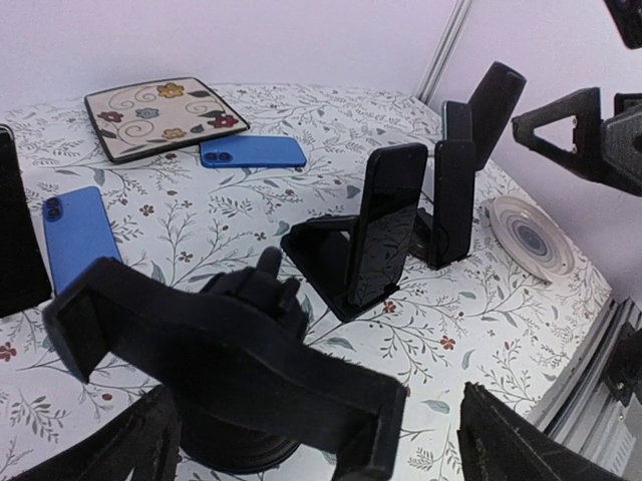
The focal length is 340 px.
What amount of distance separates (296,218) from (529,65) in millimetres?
658

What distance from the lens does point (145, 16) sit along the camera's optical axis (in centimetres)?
43.5

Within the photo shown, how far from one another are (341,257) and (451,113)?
0.27 meters

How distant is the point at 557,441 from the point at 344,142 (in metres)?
0.52

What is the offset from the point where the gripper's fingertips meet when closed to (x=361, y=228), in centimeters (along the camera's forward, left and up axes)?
(16.5, -3.3, 5.7)

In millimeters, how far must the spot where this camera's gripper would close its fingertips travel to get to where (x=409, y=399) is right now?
216

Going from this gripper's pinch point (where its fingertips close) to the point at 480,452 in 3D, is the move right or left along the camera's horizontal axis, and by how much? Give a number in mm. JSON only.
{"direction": "right", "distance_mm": 47}

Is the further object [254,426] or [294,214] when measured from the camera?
[294,214]

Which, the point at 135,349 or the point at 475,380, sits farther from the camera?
the point at 475,380

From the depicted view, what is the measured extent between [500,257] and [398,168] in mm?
300

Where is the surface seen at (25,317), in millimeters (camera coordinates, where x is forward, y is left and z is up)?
(216, 254, -71)

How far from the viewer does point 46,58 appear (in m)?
0.38

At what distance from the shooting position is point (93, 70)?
17.65 inches

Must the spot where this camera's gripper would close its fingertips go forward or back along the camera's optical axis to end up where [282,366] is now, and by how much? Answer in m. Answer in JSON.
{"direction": "back", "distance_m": 0.035}

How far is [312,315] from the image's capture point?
1.017 feet

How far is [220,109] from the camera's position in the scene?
498mm

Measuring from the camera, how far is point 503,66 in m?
0.50

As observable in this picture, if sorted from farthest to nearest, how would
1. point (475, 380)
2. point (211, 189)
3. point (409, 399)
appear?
1. point (211, 189)
2. point (475, 380)
3. point (409, 399)

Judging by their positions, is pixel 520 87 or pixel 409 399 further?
pixel 520 87

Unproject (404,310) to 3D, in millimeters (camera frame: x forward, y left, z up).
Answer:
(341, -90, -77)

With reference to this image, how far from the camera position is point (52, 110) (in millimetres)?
420

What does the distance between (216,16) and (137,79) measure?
17.7 cm

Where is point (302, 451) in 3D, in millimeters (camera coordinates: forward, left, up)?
(220, 12, -161)

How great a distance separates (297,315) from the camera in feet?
0.25

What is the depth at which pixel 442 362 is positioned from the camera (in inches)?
12.10

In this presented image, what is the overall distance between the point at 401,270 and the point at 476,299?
0.13 meters

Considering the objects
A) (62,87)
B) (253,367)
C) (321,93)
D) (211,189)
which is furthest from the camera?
(321,93)
